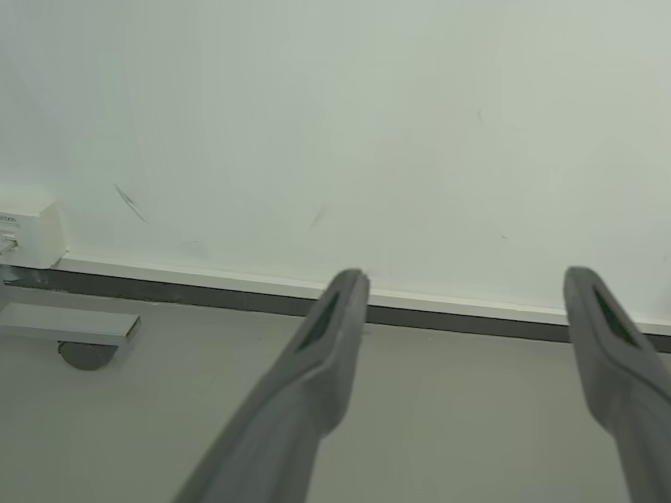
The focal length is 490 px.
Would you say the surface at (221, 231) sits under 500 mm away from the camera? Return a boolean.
false
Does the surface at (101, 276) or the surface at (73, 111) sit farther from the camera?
the surface at (101, 276)
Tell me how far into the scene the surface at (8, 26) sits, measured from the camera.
662 mm
